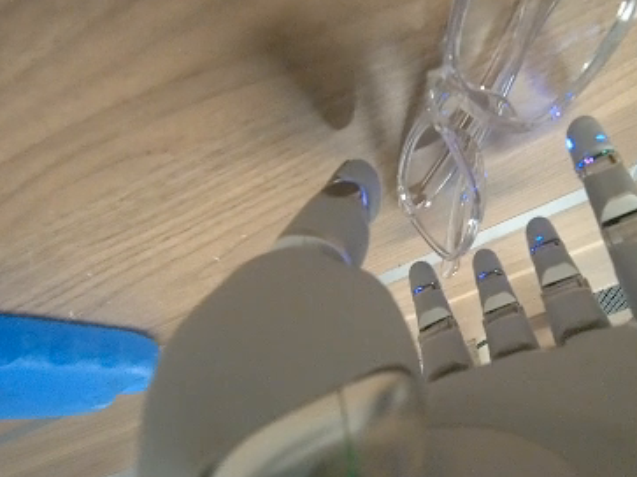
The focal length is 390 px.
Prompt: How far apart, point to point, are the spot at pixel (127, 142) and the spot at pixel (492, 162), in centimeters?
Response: Straight line: 15.0 cm.

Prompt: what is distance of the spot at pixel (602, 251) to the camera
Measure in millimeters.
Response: Depth: 305 mm.

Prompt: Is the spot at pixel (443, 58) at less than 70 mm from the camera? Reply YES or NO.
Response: NO.

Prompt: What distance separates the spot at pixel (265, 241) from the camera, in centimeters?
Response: 20.9 cm or so.

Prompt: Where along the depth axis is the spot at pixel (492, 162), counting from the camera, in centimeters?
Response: It's 18.0 cm away.

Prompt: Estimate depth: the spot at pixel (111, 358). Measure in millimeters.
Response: It's 248 mm away.

